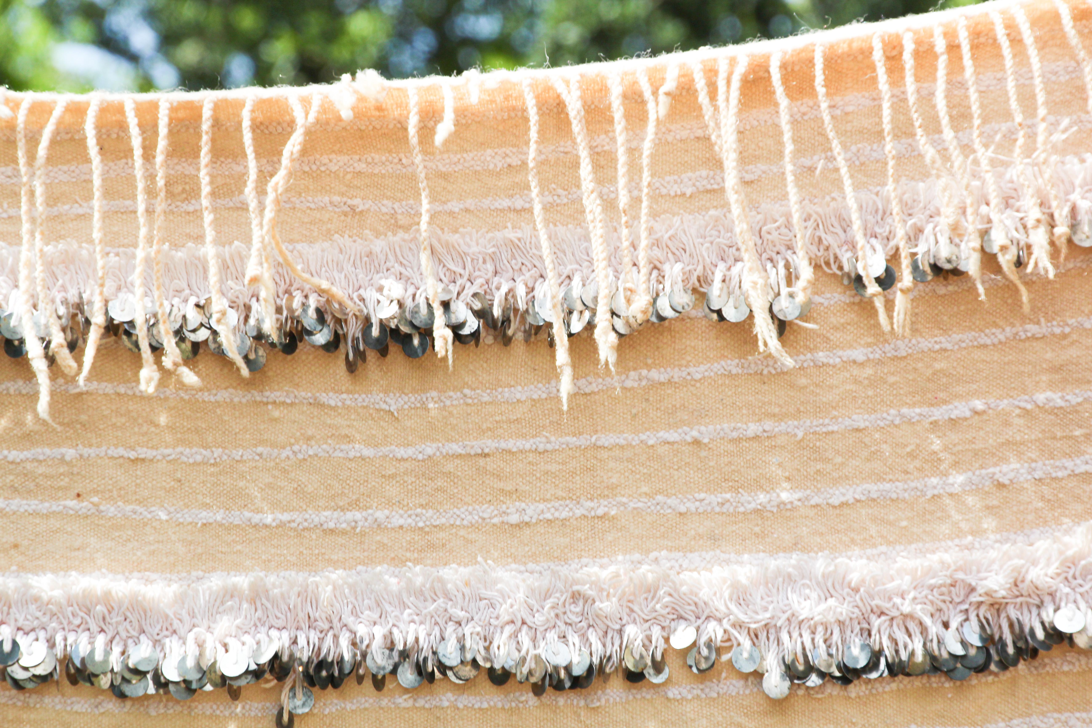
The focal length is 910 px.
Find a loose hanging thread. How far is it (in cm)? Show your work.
Pixel: (548, 254)
Opposite edges: (525, 78), (568, 405)
Span in the image = sqrt((568 - 525)**2 + (405 - 78)**2) = 330 px
Real span ~ 15.0 cm
Distance = focal length * real span / span in the image = 910 * 15.0 / 330 = 41.4 cm
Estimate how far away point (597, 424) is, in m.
0.449
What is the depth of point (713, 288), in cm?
43.4
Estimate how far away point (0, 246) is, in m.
0.444
